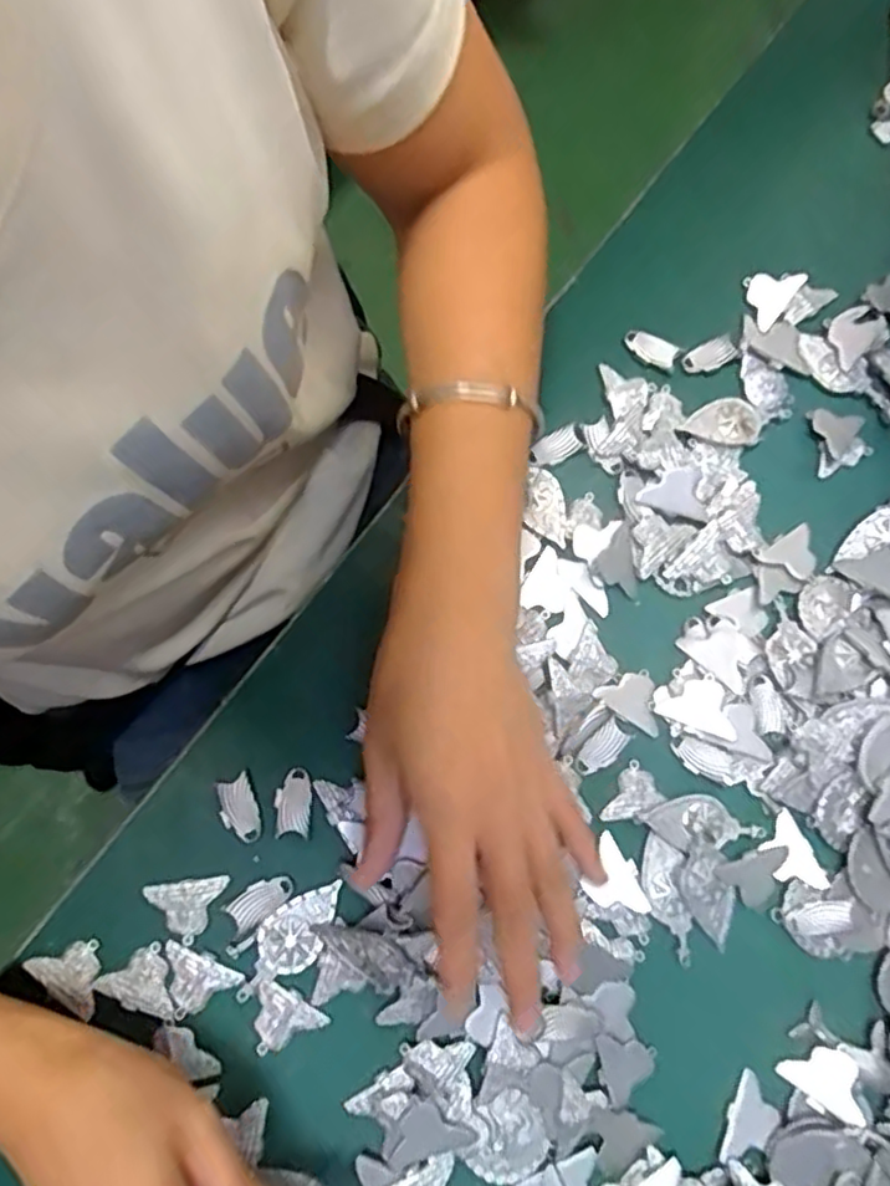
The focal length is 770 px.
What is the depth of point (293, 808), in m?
0.35
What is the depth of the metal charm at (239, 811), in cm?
34.7
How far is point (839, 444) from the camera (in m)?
0.40
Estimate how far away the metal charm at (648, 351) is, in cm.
40.7
